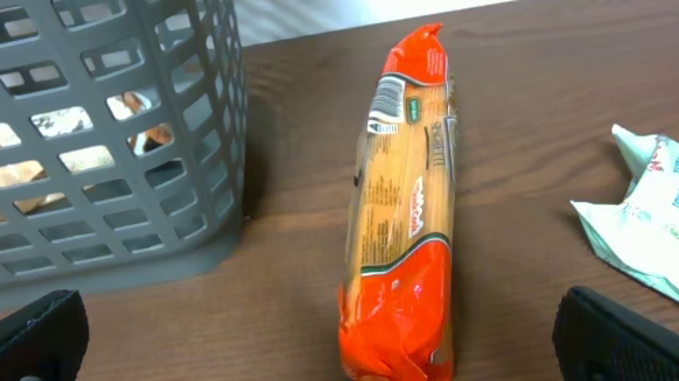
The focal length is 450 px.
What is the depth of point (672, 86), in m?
0.381
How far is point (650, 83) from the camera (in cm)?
38.9
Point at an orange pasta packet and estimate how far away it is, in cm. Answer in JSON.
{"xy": [395, 290], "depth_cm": 20.2}
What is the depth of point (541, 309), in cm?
24.4
